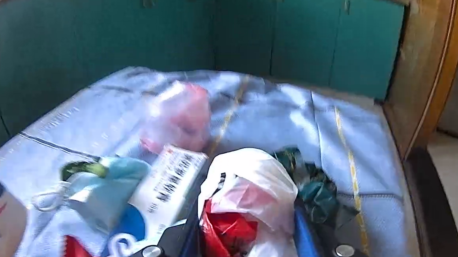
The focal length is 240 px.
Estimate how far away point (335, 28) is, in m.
1.361
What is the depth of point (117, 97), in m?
0.364
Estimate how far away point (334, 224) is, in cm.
14.7
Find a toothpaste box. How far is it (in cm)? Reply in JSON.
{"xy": [170, 185], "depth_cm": 18.8}
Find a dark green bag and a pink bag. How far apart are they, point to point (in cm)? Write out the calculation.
Dark green bag: pixel (316, 189), depth ≈ 16.2 cm
Pink bag: pixel (182, 117), depth ≈ 22.9 cm
Offset across the image ≈ 12.5 cm
Depth offset = 22.9 - 16.2 = 6.7 cm
Distance = sqrt(offset across the image^2 + depth offset^2) = sqrt(12.5^2 + 6.7^2) = 14.2 cm
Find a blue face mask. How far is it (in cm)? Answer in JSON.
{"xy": [102, 200], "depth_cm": 15.0}
